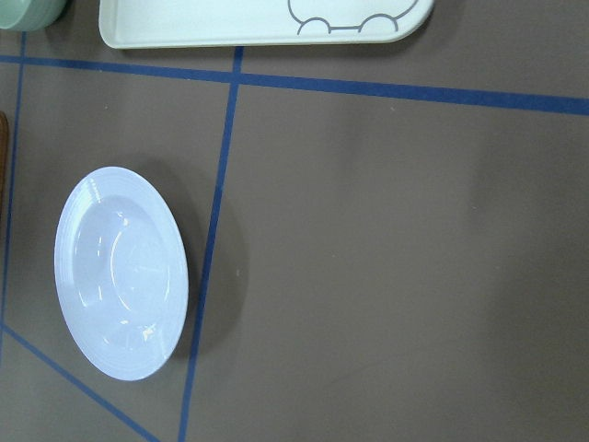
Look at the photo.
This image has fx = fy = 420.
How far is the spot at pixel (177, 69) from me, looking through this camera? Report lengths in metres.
0.44m

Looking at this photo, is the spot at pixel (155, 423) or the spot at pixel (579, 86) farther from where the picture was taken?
the spot at pixel (155, 423)

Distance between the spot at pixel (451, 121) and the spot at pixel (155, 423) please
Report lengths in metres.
0.43m

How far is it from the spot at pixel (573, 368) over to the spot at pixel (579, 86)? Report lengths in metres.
0.17m

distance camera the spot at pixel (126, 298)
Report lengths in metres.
0.48m

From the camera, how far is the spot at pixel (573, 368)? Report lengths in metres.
0.26m

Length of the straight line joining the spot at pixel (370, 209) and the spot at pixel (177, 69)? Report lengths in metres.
0.26m

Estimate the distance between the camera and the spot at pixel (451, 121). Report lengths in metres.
0.30m

